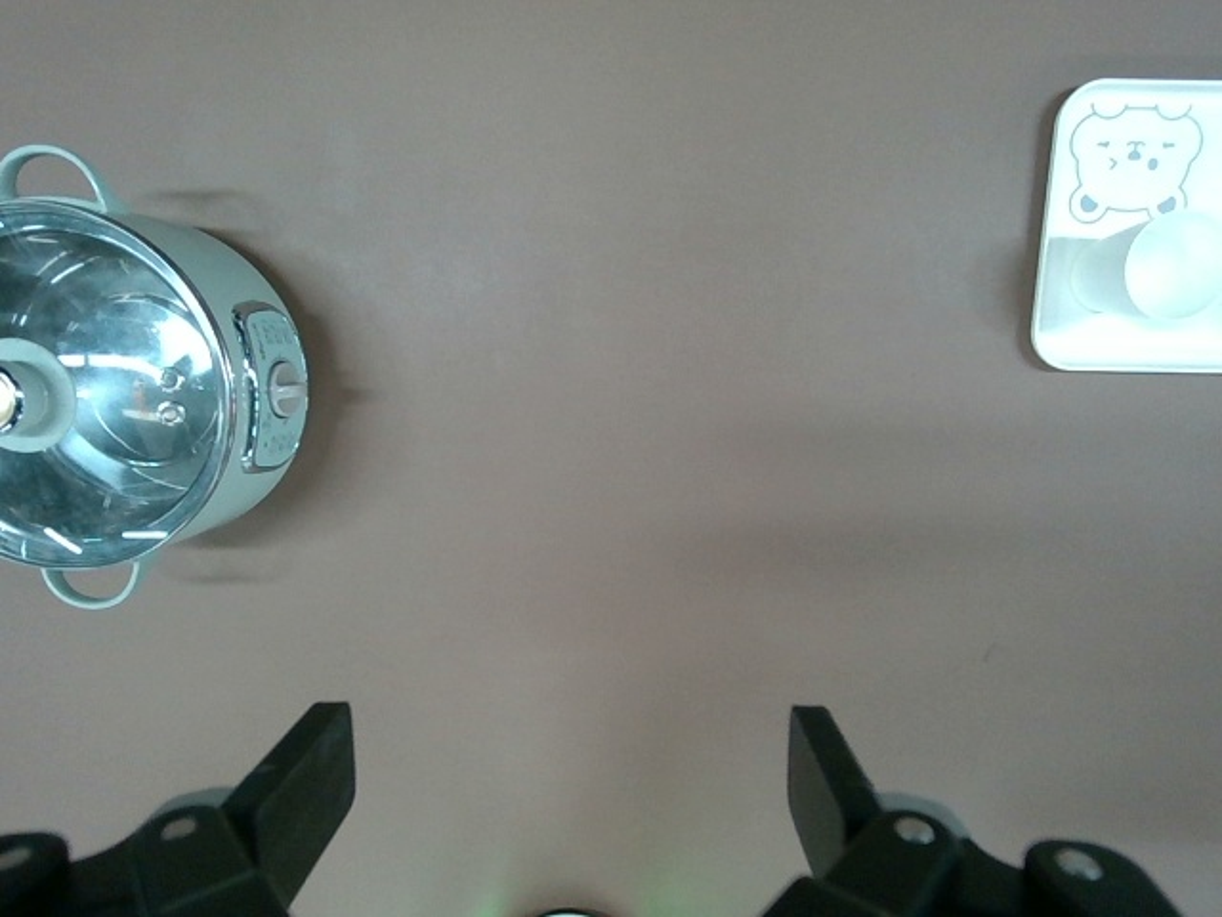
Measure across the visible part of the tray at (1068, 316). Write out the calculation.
Real span ~ 22.4 cm
Opposite edges: (1126, 79), (1126, 371)
Span in the image = 371 - 79 = 292 px
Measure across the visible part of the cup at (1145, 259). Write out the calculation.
Real span ~ 6.4 cm
Opposite edges: (1145, 224), (1145, 318)
Span in the image = 318 - 224 = 94 px
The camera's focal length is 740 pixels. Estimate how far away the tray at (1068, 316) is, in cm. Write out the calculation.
Distance from the camera = focal length * real span / span in the image = 740 * 22.4 / 292 = 56.8 cm
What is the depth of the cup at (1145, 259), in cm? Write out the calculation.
Distance from the camera = focal length * real span / span in the image = 740 * 6.4 / 94 = 50.4 cm
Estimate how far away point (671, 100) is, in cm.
57.5
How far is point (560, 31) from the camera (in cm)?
56.7
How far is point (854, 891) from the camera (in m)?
0.09
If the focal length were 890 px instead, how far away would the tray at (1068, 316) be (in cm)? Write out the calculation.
Distance from the camera = focal length * real span / span in the image = 890 * 22.4 / 292 = 68.3 cm
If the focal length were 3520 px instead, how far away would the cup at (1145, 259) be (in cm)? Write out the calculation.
Distance from the camera = focal length * real span / span in the image = 3520 * 6.4 / 94 = 239.7 cm
